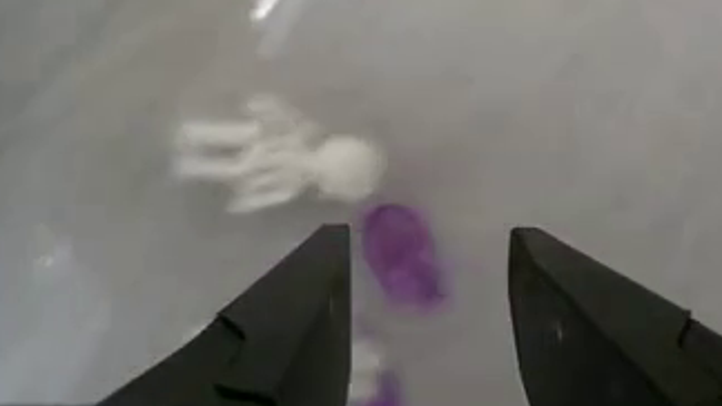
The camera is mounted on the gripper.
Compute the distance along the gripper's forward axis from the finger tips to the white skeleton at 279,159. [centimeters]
around 2.0 cm
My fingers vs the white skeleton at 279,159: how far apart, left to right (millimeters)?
left by 25 mm
